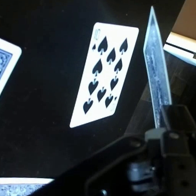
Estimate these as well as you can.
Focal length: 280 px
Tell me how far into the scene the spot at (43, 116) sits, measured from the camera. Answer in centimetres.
21.0

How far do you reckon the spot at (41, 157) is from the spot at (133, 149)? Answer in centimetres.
13.1

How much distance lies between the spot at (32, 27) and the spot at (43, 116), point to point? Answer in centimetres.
6.8

